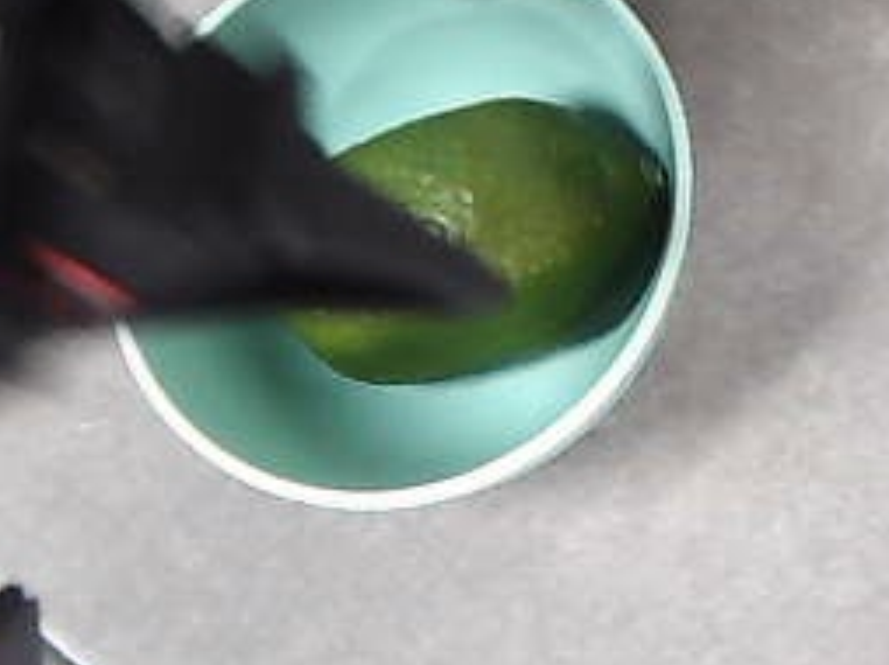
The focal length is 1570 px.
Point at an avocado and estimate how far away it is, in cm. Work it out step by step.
Pixel: (540, 208)
Edge pixels: (442, 113), (509, 367)
Span in pixels = sqrt((509 - 442)**2 + (367 - 113)**2) = 263 px
Actual span ~ 5.4 cm
Distance = focal length * actual span / span in pixels = 1570 * 5.4 / 263 = 32.2 cm
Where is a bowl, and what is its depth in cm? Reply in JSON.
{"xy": [379, 456], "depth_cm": 32.0}
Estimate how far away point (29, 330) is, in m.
0.21
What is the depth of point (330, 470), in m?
0.30
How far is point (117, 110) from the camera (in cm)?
20.6
